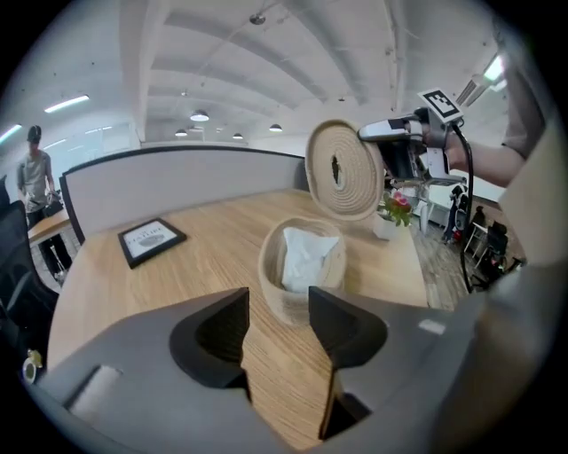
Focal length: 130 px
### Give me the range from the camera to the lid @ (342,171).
250 millimetres

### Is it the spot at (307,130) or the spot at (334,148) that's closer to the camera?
the spot at (334,148)

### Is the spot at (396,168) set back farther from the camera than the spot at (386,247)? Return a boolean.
false

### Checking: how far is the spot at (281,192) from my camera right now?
865 millimetres

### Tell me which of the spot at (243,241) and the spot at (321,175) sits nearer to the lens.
the spot at (321,175)

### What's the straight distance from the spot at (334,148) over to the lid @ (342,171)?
50 millimetres

